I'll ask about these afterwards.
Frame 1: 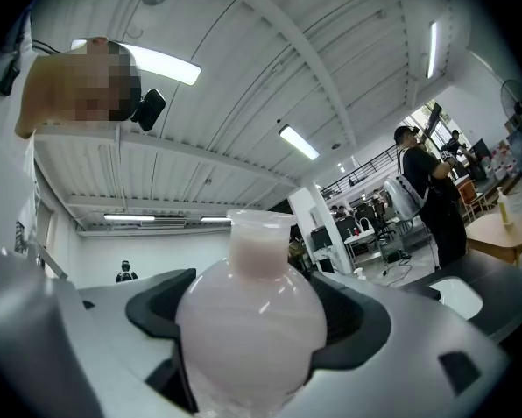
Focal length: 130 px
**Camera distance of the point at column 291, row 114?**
1.71 metres

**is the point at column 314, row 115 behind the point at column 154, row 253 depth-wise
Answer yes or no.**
no

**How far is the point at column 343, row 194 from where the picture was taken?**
6.42 metres

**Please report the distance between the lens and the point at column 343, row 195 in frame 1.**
6.42 metres

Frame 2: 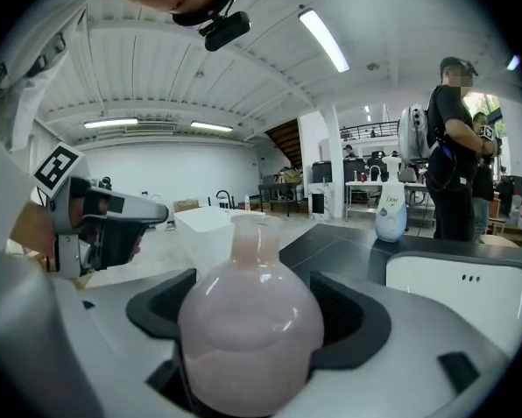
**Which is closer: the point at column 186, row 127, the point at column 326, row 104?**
the point at column 326, row 104

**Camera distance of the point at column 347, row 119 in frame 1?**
1.76 metres

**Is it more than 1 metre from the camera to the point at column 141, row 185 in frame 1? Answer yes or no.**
yes

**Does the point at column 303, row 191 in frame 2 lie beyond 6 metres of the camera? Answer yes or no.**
no

